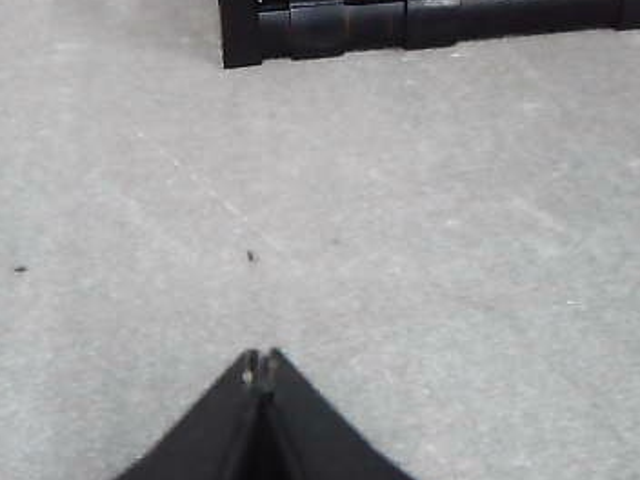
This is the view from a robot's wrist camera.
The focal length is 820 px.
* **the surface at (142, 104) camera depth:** 13 inches
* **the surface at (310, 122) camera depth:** 12 inches
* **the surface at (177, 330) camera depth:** 9 inches
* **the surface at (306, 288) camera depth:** 10 inches
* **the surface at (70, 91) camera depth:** 13 inches
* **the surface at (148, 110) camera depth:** 13 inches
